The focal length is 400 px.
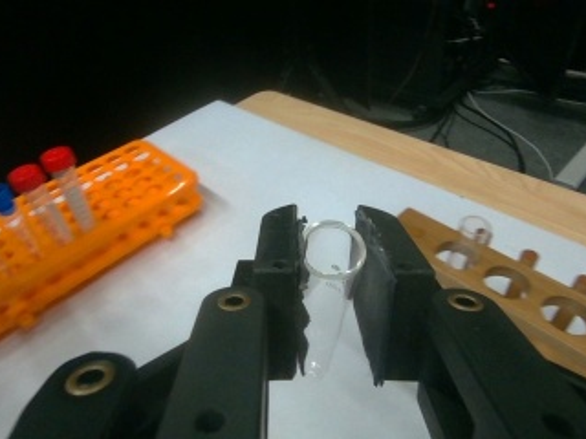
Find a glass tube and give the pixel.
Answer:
(328, 293)

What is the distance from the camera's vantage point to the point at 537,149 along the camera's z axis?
1484 millimetres

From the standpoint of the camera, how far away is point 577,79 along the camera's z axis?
1799 mm

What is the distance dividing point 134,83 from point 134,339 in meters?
0.962

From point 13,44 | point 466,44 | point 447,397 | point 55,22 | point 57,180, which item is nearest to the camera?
point 447,397

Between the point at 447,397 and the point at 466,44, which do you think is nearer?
the point at 447,397

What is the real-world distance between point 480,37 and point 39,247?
74.87 inches

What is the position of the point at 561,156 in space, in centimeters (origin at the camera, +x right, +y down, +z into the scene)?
(96.5, -22.8, 143.9)

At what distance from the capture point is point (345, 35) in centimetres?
148.2

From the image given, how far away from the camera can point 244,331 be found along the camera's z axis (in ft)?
0.197

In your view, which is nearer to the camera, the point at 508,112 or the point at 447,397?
the point at 447,397

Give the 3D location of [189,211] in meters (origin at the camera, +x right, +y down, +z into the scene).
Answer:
(-0.104, -0.008, 0.400)

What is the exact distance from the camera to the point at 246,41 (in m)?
1.451

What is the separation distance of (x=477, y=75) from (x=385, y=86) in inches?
22.57

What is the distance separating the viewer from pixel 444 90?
1.665 metres

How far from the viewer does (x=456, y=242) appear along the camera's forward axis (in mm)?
225

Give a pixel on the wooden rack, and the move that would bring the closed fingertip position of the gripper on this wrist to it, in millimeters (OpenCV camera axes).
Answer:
(541, 302), offset (118, 36, 89)

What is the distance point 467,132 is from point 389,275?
68.15 inches

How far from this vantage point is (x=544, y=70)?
4.911ft
